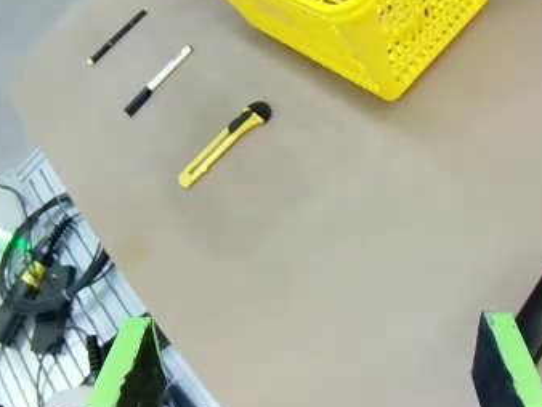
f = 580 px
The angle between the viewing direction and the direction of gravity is 38 deg.
